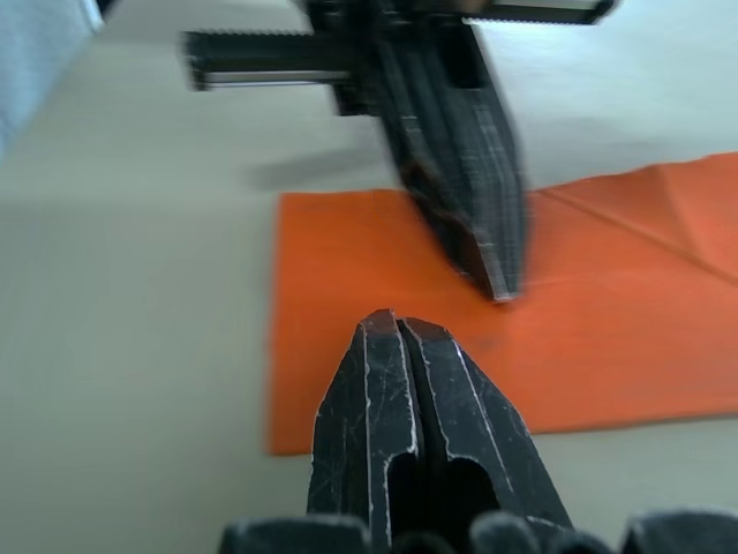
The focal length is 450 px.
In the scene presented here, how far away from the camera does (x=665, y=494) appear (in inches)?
3.35

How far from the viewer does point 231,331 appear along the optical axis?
0.106 meters

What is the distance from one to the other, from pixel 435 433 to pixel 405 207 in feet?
0.272

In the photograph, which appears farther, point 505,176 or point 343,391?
point 505,176

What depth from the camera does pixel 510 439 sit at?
6.2cm

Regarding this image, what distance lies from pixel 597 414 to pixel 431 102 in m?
0.080

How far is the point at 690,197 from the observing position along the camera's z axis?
13.5cm

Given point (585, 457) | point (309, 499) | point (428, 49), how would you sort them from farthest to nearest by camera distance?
point (428, 49) → point (585, 457) → point (309, 499)

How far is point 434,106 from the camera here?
0.109m

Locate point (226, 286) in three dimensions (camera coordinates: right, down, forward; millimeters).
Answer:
(-36, 3, 114)

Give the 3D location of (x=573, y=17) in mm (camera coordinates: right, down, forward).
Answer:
(58, -74, 128)

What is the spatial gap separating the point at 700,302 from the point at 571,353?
3.9 cm

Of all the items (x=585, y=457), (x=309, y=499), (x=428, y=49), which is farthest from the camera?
(x=428, y=49)

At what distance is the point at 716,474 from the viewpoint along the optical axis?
0.088 metres

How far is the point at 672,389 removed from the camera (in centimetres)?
9.7

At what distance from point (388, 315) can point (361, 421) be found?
0.035 metres

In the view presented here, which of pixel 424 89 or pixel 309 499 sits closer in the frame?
pixel 309 499

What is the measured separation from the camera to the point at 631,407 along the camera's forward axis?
0.095 meters

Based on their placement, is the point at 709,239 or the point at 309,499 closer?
the point at 309,499

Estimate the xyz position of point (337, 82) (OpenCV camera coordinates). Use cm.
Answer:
(-0.9, -5.5, 12.9)

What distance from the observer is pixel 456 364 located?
0.238 feet

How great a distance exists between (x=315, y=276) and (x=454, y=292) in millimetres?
36

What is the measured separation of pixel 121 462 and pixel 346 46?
0.367ft
